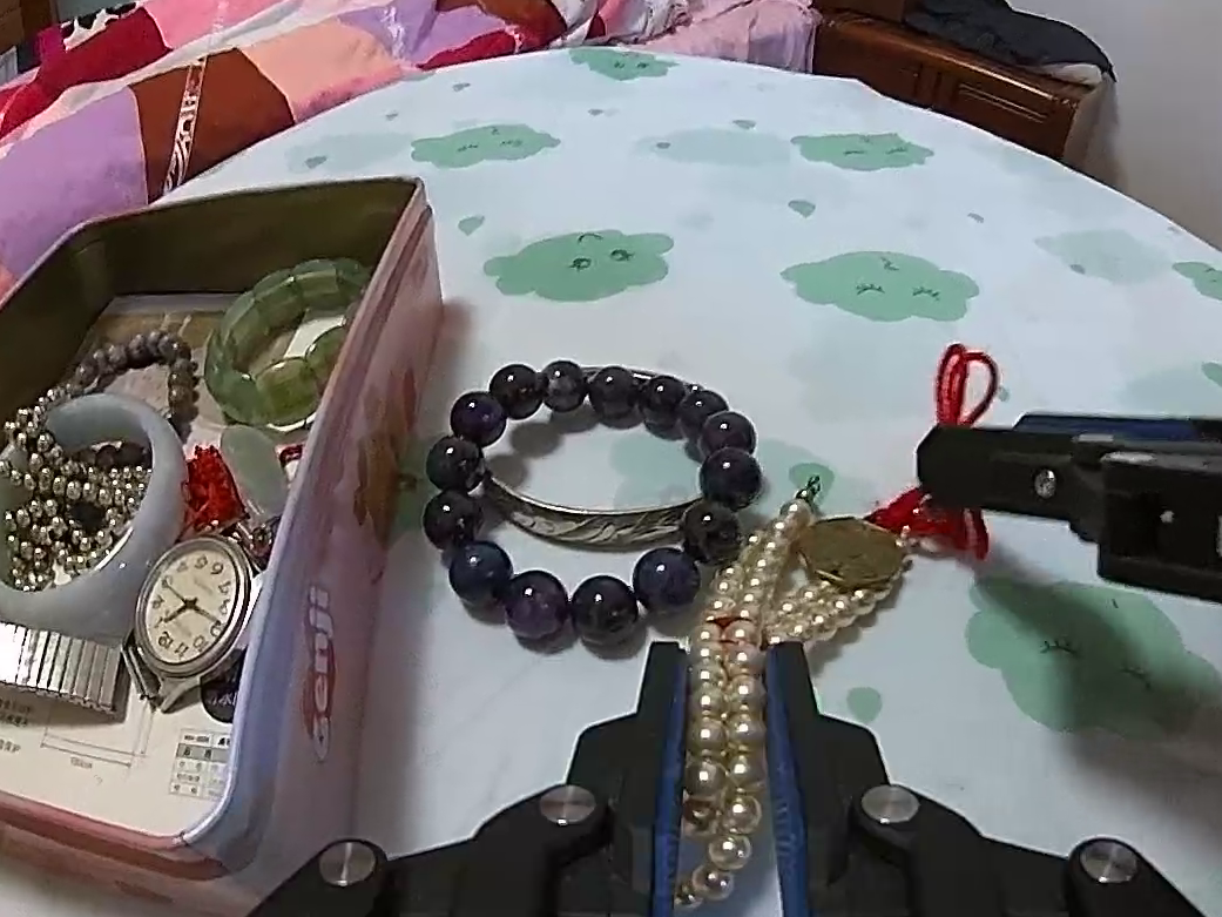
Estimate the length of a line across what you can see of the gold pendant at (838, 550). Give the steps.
Physical size: about 2.4 cm
Edges: (798, 535), (899, 574)
Size in pixels = sqrt((899 - 798)^2 + (574 - 535)^2) = 108 px
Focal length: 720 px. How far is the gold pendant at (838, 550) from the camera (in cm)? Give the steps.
Distance from the camera = focal length * physical size / size in pixels = 720 * 2.4 / 108 = 16.0 cm
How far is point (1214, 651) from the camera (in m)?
0.148
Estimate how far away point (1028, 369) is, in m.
0.222
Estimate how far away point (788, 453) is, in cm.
18.9
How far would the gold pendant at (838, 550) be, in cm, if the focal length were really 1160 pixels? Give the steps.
Distance from the camera = focal length * physical size / size in pixels = 1160 * 2.4 / 108 = 25.8 cm
